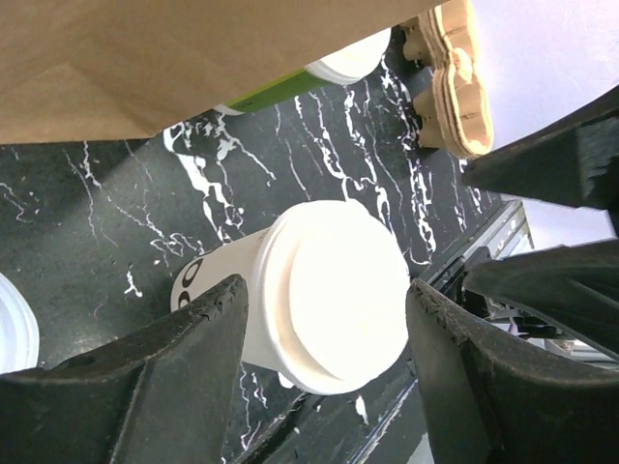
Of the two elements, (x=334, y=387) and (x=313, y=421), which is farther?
(x=313, y=421)

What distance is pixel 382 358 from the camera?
18.9cm

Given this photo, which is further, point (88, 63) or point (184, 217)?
point (184, 217)

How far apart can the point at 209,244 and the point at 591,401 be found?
10.08 inches

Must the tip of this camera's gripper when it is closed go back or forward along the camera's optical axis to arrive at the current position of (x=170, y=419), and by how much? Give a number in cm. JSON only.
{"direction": "back", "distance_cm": 7.0}

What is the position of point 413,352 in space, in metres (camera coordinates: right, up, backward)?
(0.033, -0.038, -0.129)

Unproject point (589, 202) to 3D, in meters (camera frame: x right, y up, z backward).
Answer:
(0.142, 0.015, -0.203)

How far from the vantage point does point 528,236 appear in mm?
727

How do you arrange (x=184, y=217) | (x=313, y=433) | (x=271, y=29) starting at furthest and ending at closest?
(x=313, y=433) → (x=184, y=217) → (x=271, y=29)

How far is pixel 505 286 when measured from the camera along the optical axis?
0.158 metres

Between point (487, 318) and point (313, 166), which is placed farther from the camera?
point (487, 318)

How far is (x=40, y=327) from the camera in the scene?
20.9 centimetres

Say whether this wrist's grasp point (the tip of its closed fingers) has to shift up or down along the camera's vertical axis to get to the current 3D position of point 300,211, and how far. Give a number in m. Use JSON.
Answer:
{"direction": "up", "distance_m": 0.028}

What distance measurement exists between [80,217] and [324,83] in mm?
154

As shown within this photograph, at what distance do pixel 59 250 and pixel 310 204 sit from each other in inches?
5.28

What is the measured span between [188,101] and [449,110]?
0.327 m

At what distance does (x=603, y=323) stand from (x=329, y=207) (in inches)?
4.79

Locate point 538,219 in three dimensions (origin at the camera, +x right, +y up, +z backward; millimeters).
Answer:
(403, 21, -711)

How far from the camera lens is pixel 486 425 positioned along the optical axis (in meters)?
0.070

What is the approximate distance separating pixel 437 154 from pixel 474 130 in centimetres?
5.3

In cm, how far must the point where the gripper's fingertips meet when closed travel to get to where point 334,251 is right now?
3.6

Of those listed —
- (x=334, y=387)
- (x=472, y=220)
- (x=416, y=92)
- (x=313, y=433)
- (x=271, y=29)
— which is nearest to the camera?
(x=271, y=29)

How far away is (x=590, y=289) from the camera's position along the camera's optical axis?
0.147 m

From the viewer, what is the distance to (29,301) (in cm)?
20.8

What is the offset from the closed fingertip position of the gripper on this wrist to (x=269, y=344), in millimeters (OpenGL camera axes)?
(-22, -26, -19)

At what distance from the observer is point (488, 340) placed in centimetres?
8.5

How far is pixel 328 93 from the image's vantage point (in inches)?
15.36
